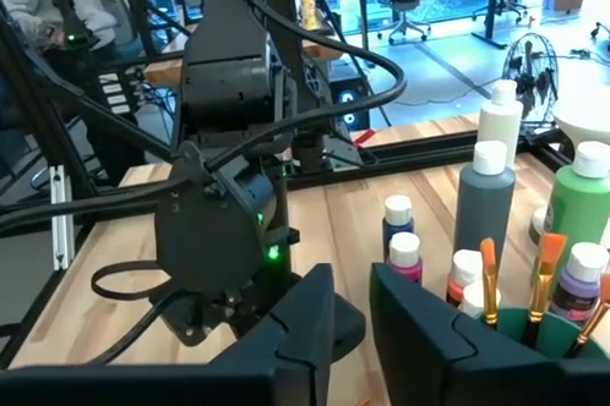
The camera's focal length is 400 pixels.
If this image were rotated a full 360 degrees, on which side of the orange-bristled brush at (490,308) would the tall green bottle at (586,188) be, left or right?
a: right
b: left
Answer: a
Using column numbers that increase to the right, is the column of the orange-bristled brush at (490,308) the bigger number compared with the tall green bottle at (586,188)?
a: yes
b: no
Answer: b
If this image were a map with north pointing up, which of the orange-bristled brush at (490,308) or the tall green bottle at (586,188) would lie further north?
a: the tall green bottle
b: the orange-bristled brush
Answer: a
